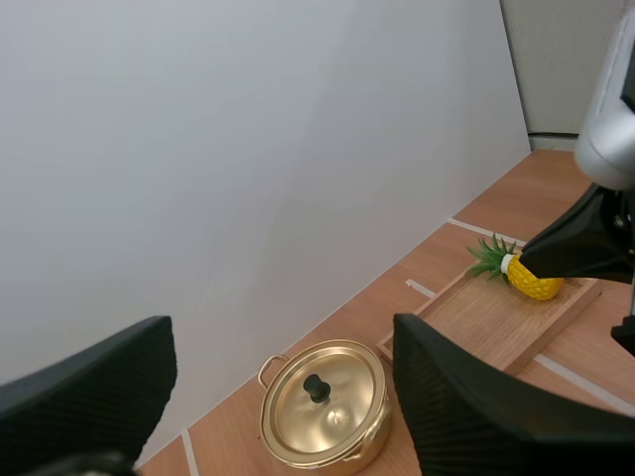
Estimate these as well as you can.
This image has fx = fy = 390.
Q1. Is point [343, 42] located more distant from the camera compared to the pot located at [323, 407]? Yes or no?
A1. Yes

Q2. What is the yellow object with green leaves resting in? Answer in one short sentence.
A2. It is resting in a shallow wooden tray.

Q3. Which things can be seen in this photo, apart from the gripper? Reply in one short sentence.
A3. A gold-coloured pot with a lid, a wooden tray, a toy pineapple and strips of pale tape on a wooden surface are in view.

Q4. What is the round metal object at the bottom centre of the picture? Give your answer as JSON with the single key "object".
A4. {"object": "pot with a lid"}

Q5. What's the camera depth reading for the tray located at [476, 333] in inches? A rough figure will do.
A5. 21 in

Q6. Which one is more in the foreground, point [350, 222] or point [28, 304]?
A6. Point [28, 304]

